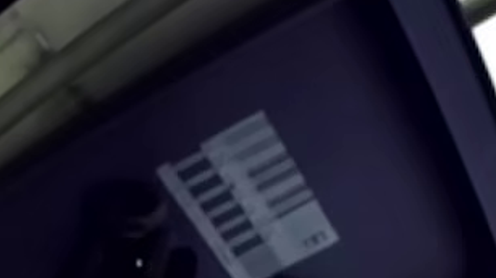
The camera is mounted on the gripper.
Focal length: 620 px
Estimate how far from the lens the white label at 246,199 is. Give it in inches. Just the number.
7.2
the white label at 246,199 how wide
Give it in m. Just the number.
0.035
